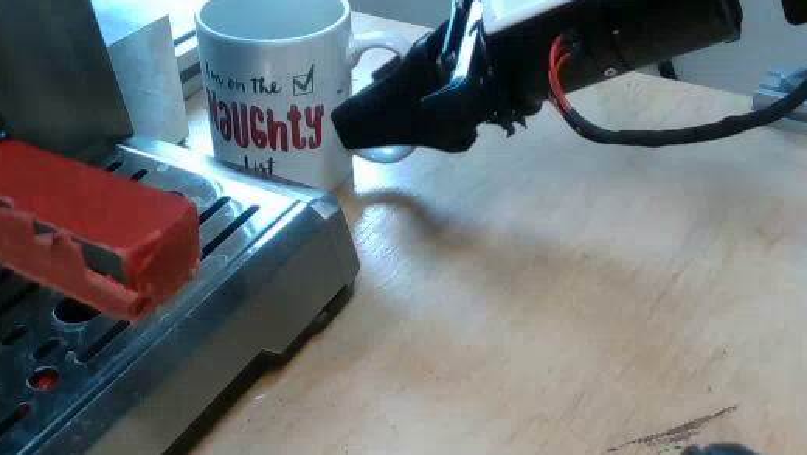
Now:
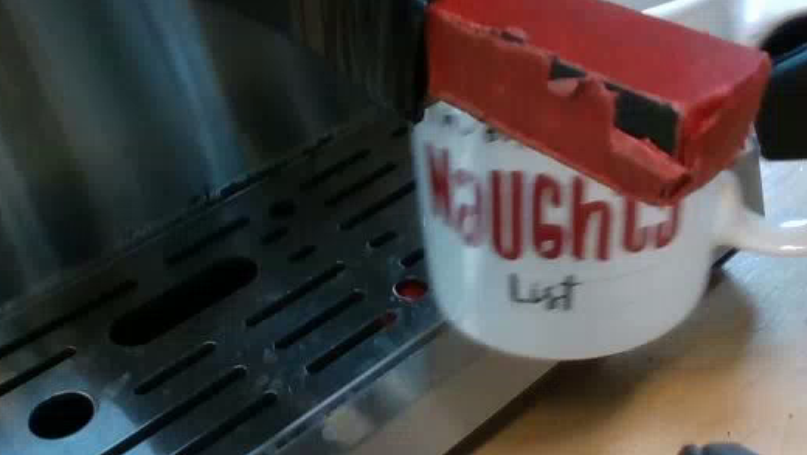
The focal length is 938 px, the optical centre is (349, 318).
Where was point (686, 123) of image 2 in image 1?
[128, 264]
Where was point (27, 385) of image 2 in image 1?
out of view
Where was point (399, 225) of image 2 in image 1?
[28, 321]
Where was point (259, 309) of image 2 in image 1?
out of view
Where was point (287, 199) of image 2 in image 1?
out of view
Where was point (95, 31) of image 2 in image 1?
out of view
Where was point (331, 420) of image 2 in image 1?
out of view
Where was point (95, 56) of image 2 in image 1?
out of view
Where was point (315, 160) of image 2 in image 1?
out of view
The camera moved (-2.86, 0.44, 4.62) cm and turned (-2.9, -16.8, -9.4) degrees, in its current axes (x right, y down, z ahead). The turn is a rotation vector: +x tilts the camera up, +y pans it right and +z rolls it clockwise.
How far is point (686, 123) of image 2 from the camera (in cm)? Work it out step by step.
Match in image 1: (128, 264)
Lens distortion: small
With the camera's turn undone = (128, 264) rotated by (2.9, 16.8, 9.4) degrees = (421, 205)
Parallax in x = 421 - 686 = -265 px
Pixels from centre = 421 - 349 = 72 px
Depth = (focal length * move right - pixels from centre * move ahead) / parallax = (938 * (-2.86) - 72 * 4.62) / (-265) = (-2682.68 - 332.64) / (-265) = -3015.32 / (-265) = 11.4 cm
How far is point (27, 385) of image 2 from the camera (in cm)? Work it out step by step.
Match in image 1: out of view, so can't triangulate
Depth ≈ 29.3 cm
